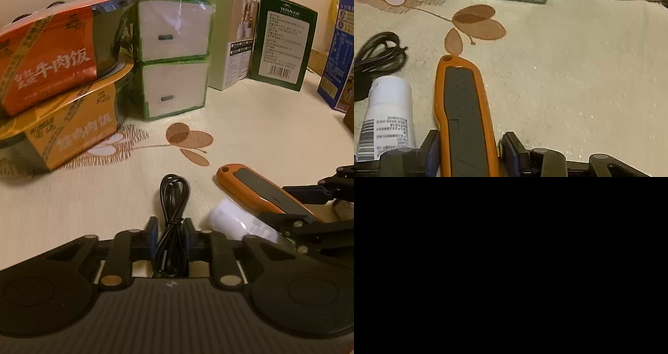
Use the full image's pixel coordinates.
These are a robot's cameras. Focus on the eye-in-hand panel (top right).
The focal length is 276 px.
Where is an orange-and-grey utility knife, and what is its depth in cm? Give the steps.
Position in the image: (469, 132)
Opposite edges: (440, 138), (493, 132)
Span in the image = sqrt((493 - 440)**2 + (138 - 132)**2) = 53 px
Actual span ~ 2.6 cm
Distance from the camera = focal length * actual span / span in the image = 276 * 2.6 / 53 = 13.5 cm
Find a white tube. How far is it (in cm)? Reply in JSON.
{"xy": [388, 117], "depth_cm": 14.8}
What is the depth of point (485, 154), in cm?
12.5
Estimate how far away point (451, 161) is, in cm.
12.2
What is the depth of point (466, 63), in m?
0.194
